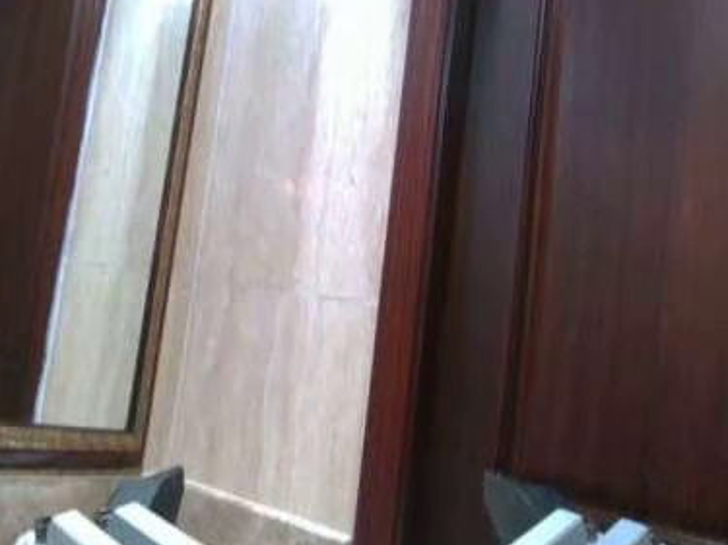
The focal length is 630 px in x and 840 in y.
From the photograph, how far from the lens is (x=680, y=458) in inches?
37.82

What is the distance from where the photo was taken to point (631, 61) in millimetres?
1080

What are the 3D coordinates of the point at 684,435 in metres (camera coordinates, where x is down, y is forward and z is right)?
(0.178, 0.965, 0.459)

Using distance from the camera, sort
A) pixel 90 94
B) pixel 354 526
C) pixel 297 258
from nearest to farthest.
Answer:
pixel 354 526 < pixel 297 258 < pixel 90 94

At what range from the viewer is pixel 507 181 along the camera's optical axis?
3.662 feet

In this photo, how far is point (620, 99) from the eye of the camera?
107.6 cm

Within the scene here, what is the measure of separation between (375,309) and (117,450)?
1.491ft

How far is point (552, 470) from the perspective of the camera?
3.322ft

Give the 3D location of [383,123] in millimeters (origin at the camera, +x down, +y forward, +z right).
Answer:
(-194, 1109, 29)

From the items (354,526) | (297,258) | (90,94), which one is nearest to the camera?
(354,526)

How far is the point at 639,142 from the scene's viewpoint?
105.5cm

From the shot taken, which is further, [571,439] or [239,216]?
[239,216]

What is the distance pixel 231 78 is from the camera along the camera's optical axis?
1.232m

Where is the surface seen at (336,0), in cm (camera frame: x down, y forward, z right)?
(-37.8, 117.8, -5.5)

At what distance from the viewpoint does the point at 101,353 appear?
1.212 meters

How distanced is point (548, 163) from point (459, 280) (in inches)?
8.14

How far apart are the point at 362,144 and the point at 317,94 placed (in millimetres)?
122

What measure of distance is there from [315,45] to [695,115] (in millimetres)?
634

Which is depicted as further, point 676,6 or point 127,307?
point 127,307

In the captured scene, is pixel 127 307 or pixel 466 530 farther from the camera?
pixel 127 307

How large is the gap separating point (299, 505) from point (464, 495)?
269 mm

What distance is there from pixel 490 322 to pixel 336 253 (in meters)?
0.272

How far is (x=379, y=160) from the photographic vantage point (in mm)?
1101
